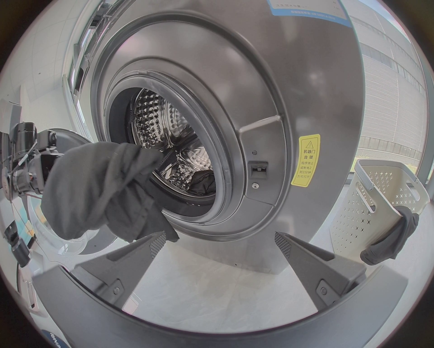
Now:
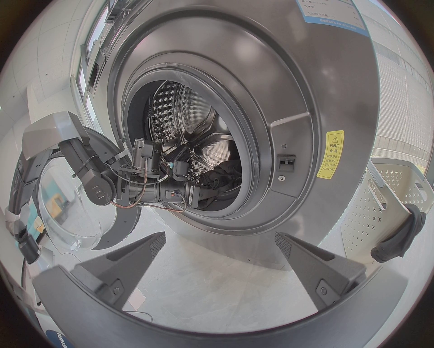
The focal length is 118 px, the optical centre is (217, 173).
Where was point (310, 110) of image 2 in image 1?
[280, 114]
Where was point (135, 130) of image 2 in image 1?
[118, 134]
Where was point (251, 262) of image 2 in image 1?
[238, 266]
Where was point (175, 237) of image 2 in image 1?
hidden
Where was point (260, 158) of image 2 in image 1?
[233, 165]
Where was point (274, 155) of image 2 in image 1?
[246, 162]
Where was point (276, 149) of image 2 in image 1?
[246, 156]
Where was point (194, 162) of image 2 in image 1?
[180, 166]
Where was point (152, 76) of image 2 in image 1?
[127, 83]
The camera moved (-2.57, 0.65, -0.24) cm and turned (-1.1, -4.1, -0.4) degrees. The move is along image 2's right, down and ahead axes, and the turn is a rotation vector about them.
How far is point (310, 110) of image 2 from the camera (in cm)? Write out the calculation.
In image 1: (280, 114)
Lens distortion: too large to triangulate
Estimated depth: about 8.0 cm
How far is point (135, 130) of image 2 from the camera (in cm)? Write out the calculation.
In image 1: (118, 134)
Lens distortion: too large to triangulate
Estimated depth: about 24.9 cm
